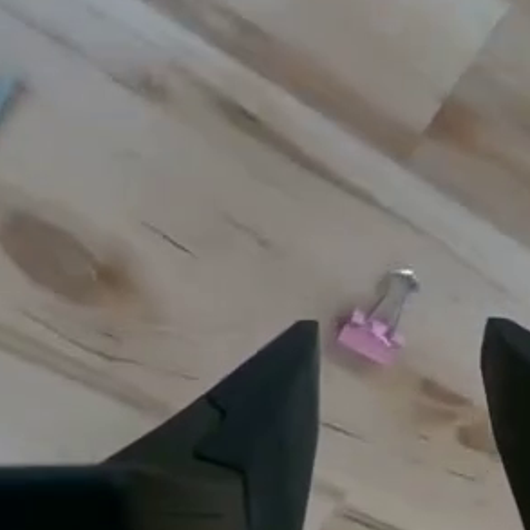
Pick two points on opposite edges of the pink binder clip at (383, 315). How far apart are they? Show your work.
Physical size ≈ 2.7 cm
Opposite edges: (360, 354), (412, 271)
Size in pixels = sqrt((412 - 360)^2 + (354 - 271)^2) = 98 px
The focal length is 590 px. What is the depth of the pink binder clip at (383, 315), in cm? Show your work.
Depth = focal length * physical size / size in pixels = 590 * 2.7 / 98 = 16.3 cm
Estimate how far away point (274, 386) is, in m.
0.076
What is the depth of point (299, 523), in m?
0.086
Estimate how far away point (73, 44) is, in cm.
12.8
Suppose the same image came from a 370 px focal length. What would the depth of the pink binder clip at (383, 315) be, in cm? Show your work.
Depth = focal length * physical size / size in pixels = 370 * 2.7 / 98 = 10.2 cm
